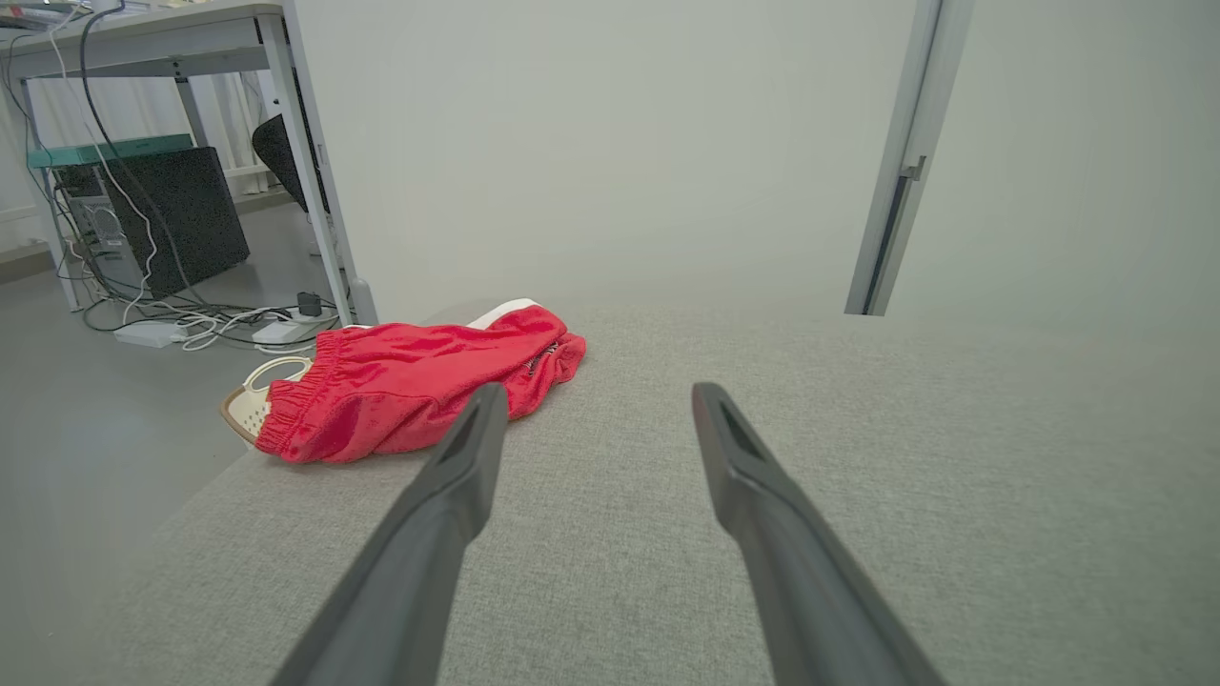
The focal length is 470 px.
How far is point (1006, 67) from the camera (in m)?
0.596
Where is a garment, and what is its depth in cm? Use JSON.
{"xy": [409, 381], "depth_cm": 27.5}
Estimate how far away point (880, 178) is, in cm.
70.4
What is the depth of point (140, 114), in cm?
201.1
